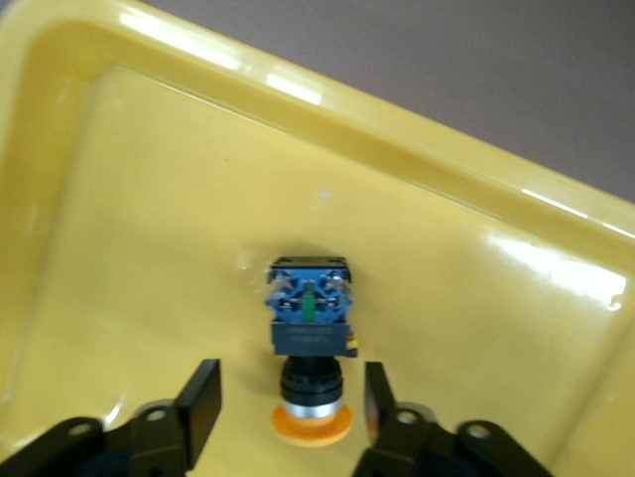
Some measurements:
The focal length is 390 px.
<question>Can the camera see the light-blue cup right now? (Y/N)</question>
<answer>N</answer>
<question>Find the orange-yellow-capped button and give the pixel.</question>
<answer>x=310, y=337</answer>
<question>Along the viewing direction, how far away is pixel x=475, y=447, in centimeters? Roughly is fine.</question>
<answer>Roughly 10 cm from the viewpoint.</answer>
